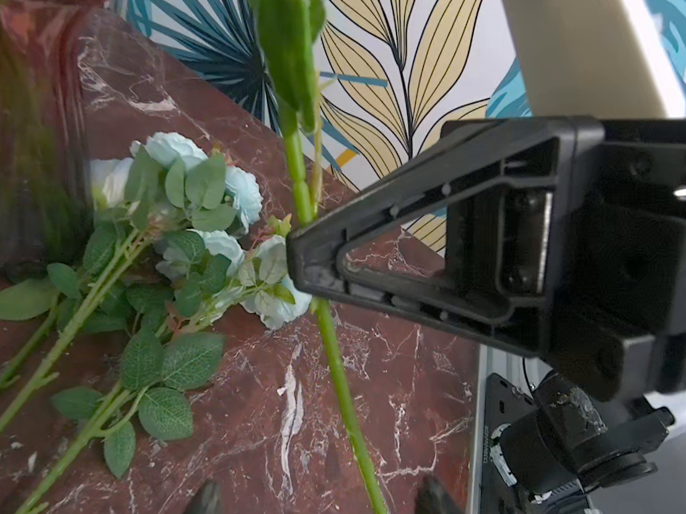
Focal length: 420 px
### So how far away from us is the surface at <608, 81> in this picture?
The surface at <608, 81> sits about 125 mm away.

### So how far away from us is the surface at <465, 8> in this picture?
The surface at <465, 8> sits about 530 mm away.

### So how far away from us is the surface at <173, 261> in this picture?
The surface at <173, 261> sits about 344 mm away.

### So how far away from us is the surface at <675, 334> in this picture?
The surface at <675, 334> sits about 109 mm away.

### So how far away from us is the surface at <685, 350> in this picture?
The surface at <685, 350> sits about 108 mm away.

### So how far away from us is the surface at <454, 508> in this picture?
The surface at <454, 508> sits about 83 mm away.

